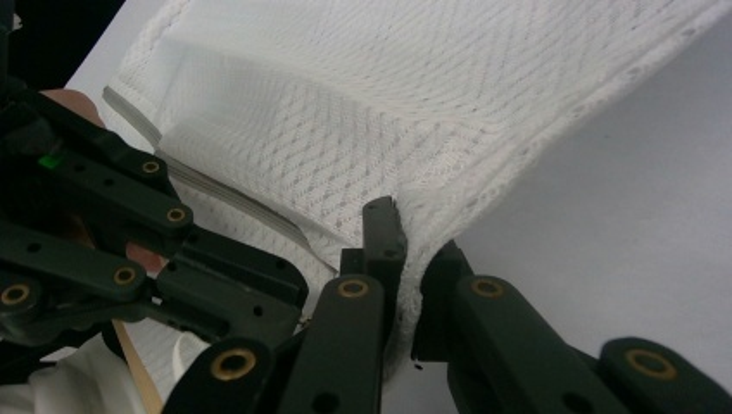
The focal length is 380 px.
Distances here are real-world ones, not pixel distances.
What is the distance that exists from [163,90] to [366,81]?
18.3cm

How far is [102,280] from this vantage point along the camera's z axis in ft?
0.312

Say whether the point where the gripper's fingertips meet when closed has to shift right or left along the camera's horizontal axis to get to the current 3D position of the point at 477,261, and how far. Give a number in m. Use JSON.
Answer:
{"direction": "right", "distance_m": 0.029}

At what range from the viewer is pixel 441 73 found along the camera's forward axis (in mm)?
157

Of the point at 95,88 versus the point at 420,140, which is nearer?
the point at 420,140

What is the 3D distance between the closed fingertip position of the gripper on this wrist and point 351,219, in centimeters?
1.9

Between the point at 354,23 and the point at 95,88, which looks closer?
the point at 354,23

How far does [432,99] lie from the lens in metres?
0.149

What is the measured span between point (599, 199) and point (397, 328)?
3.04 inches

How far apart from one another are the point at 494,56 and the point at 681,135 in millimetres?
65

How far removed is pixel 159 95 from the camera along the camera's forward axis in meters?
0.278

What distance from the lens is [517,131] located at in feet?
0.331

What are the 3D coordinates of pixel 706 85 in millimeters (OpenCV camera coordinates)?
(100, -35, 109)

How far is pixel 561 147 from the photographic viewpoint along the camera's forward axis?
115 millimetres

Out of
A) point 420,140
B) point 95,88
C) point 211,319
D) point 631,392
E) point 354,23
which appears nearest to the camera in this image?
point 631,392

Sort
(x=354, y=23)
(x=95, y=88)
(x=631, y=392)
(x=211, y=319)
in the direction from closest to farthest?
(x=631, y=392), (x=211, y=319), (x=354, y=23), (x=95, y=88)

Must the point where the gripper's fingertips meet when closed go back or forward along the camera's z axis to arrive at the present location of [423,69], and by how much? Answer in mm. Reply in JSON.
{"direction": "forward", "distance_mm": 52}

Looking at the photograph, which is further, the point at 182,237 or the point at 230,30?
the point at 230,30

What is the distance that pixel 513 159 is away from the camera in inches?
3.61

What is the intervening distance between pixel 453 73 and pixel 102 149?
0.424ft

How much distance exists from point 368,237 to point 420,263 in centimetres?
1.3

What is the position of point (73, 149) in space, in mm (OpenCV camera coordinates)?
(-96, -19, 123)

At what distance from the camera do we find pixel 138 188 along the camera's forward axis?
0.377 feet

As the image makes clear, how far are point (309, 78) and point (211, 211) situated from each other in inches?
3.29

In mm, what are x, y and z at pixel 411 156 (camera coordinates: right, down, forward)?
(15, -17, 126)

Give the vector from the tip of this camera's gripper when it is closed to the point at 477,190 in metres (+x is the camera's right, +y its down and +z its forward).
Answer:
(0.018, -0.010, -0.023)

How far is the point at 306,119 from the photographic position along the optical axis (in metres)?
0.172
